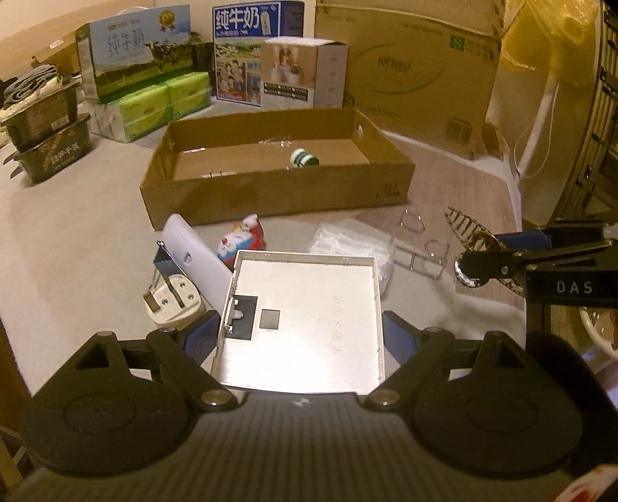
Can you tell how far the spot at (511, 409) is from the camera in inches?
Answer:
It's 1.8 inches away.
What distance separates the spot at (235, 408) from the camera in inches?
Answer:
I'd estimate 2.2 inches.
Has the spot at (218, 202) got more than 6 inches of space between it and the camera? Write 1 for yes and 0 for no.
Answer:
1
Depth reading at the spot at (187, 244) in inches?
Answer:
The camera is 10.6 inches from the spot at (187, 244).
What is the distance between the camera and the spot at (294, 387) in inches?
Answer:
Roughly 5.2 inches.
